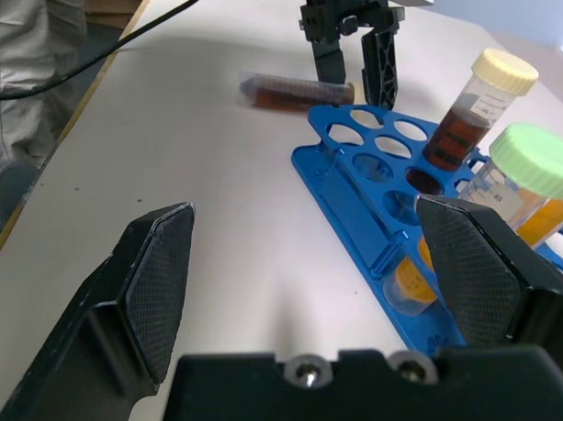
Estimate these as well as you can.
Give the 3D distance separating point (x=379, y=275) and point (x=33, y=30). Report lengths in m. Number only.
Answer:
0.798
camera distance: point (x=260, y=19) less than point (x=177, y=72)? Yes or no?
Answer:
no
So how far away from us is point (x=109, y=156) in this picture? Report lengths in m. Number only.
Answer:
0.237
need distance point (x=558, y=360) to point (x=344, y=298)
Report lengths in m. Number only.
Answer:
0.150
